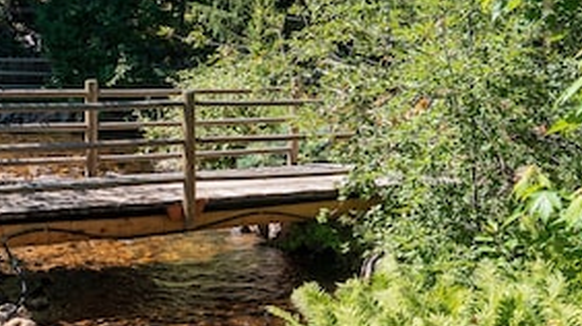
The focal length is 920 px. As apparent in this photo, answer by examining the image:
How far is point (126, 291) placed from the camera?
9.01 metres

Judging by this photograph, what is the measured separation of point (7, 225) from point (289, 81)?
13.6ft

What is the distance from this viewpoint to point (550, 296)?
4.75 metres

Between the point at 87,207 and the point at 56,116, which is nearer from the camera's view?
the point at 87,207

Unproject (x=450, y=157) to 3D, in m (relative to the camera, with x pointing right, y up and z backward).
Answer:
(1.06, 0.03, -6.41)

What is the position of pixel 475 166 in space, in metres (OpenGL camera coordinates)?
(1.22, -0.03, -6.41)

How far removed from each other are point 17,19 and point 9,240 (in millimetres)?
16384

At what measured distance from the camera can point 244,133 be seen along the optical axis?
533 inches

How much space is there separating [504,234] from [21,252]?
5833 millimetres

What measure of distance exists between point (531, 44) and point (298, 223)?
4898 millimetres

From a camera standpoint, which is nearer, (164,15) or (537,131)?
(537,131)

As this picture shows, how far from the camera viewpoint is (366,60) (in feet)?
25.6

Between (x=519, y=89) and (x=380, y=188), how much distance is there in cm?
175

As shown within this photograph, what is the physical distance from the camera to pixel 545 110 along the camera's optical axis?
6.29 metres

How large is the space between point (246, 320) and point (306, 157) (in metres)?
3.43

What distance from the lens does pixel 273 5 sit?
672 inches

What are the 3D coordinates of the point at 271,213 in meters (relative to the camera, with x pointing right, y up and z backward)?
(-0.21, -0.52, -9.50)

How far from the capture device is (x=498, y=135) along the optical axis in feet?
20.7

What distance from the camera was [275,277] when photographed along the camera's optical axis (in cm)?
1008

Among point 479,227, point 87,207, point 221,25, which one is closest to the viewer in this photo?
point 479,227

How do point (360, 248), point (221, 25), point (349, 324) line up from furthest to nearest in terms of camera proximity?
point (221, 25)
point (360, 248)
point (349, 324)

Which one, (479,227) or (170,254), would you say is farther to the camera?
(170,254)

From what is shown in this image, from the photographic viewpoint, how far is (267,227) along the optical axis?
462 inches
